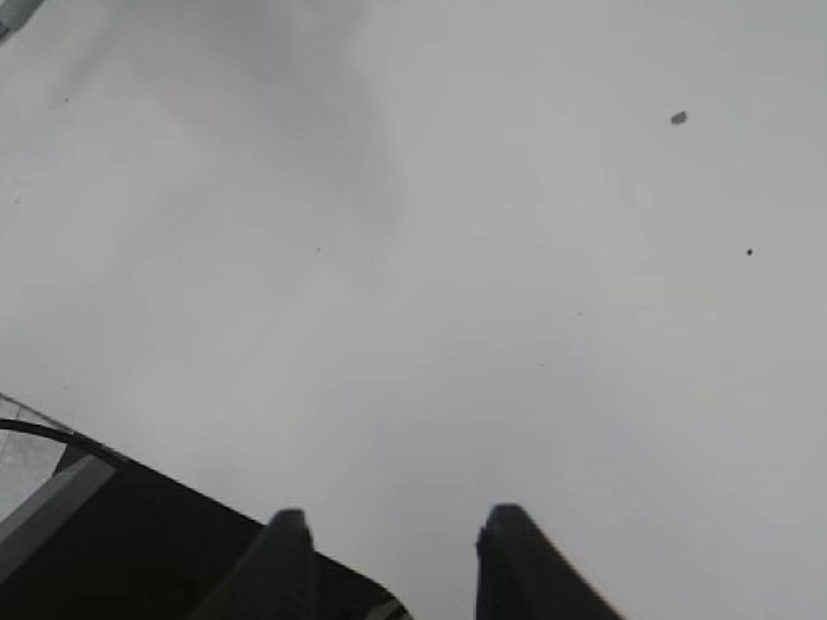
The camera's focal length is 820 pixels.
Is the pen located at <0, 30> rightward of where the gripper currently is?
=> nope
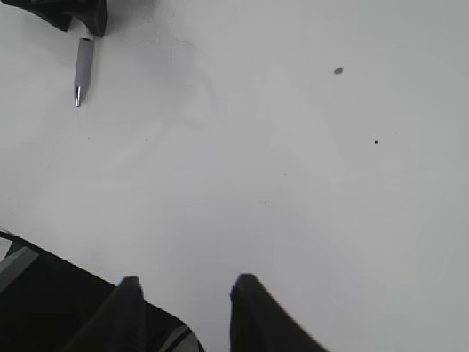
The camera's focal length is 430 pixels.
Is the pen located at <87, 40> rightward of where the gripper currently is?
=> nope
